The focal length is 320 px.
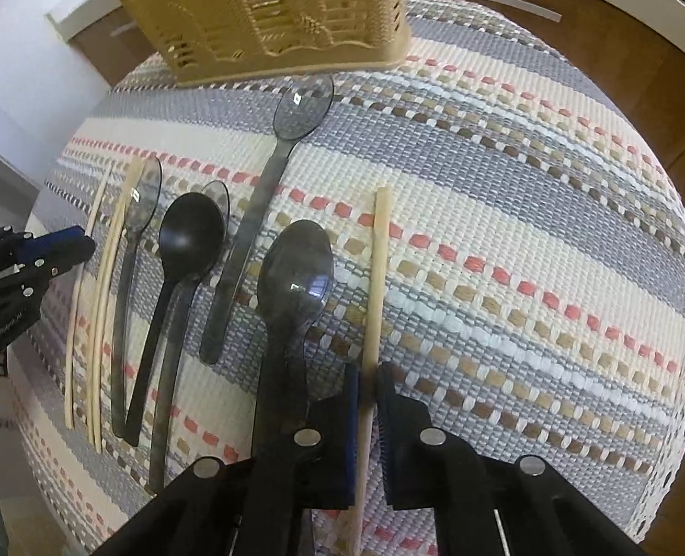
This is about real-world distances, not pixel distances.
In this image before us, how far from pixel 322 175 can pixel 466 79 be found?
113mm

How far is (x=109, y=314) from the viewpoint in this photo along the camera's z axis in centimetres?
16.3

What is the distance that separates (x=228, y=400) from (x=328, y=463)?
8.5cm

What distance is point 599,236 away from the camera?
0.123 m

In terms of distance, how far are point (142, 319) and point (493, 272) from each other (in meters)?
0.183

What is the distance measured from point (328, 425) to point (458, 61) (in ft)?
0.722

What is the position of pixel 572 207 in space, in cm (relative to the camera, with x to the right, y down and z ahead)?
(11.5, -3.8, 13.0)

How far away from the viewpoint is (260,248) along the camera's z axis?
6.00 inches

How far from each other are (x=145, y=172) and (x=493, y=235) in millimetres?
223

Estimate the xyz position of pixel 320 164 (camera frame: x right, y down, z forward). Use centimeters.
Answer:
(-1.2, -5.9, 16.0)

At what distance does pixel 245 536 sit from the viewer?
0.041 m

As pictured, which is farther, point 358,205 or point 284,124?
point 284,124

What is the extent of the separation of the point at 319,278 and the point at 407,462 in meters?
0.088

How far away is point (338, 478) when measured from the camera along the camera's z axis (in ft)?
0.203

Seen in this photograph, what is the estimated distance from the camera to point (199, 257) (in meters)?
0.145

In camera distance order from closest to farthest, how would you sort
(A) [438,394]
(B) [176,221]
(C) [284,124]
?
(A) [438,394], (B) [176,221], (C) [284,124]

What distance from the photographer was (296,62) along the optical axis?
0.586 ft

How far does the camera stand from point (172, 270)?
14.4cm

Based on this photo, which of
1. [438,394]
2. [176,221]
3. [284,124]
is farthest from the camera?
[284,124]

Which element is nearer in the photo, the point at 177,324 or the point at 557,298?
the point at 557,298

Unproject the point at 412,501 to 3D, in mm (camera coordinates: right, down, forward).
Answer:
(15, 50, 58)

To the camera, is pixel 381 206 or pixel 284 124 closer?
pixel 381 206

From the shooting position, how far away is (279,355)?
13.5 centimetres
